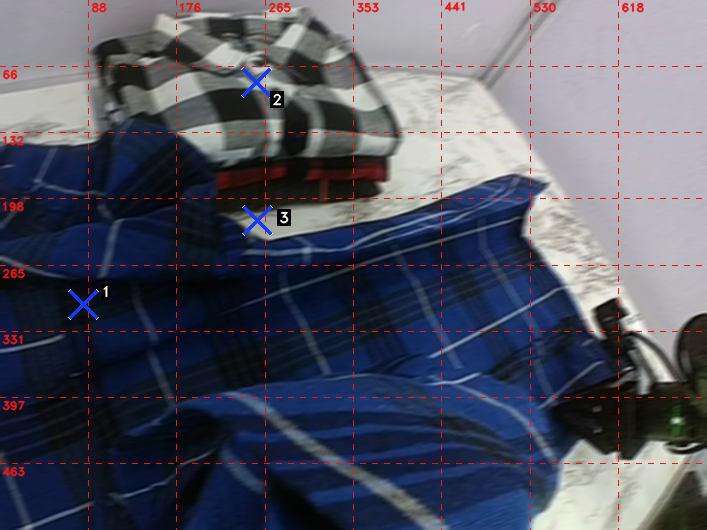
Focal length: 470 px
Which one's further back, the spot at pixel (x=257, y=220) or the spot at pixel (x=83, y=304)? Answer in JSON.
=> {"answer": "spot at pixel (x=257, y=220)"}
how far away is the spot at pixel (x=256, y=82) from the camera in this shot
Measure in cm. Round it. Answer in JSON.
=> {"answer_cm": 38}
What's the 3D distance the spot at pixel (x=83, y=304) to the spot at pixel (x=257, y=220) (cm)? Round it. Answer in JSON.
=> {"answer_cm": 19}
